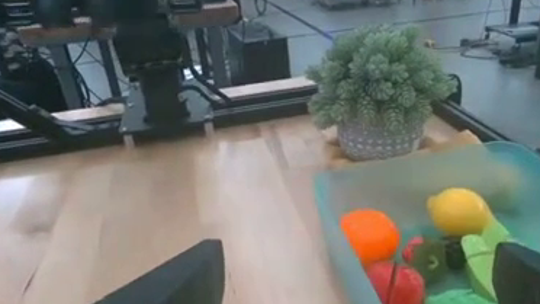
Query: Which side of the orange fruit at (x=370, y=232), left or right as the camera sees it, would you poke so that it slides closer to the lemon?
Result: left
Query: Taking error as where the robot ended minus where it should be, in image x increasing rightward: if it should be at the orange fruit at (x=370, y=232) but ended at the lemon, is the error positive or negative?
Result: positive
